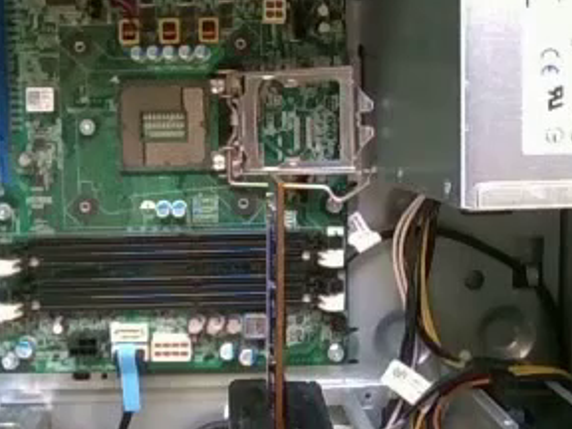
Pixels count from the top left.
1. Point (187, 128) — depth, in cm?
roughly 36.5cm
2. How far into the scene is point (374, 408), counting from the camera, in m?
roughly 0.394m
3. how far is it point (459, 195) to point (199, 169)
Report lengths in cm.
roughly 16.0cm
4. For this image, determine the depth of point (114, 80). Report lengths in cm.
roughly 36.0cm
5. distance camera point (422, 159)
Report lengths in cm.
roughly 27.8cm
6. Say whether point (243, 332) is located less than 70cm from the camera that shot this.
yes
